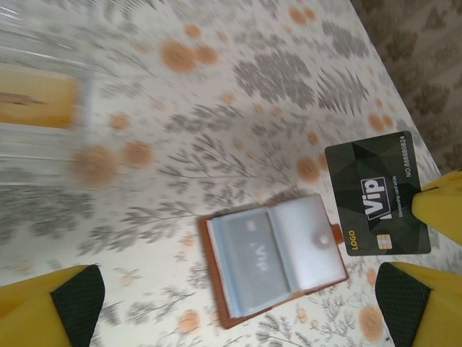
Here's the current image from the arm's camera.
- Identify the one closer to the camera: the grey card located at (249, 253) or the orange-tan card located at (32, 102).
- The orange-tan card.
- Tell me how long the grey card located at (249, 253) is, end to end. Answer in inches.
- Around 3.7 in.
